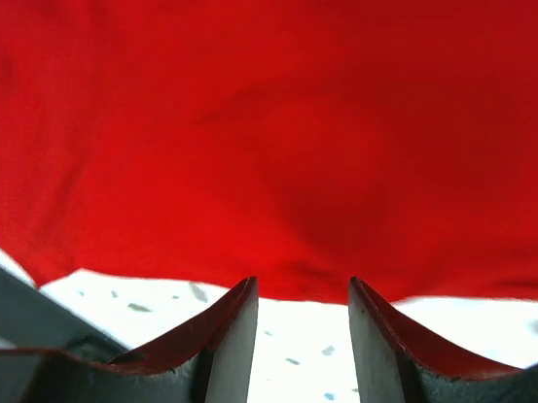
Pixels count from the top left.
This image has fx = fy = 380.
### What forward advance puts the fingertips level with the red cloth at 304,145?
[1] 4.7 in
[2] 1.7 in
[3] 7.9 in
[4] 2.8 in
2

